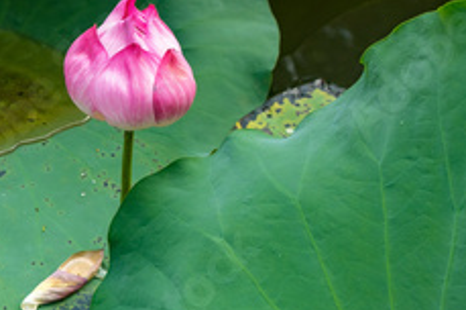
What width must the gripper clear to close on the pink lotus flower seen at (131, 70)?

Around 8.3 centimeters, I'd say.

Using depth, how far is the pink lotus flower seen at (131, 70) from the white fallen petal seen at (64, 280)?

My estimate is 17.9 centimeters.

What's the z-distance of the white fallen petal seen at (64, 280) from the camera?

The camera is 117.4 centimeters from the white fallen petal seen at (64, 280).

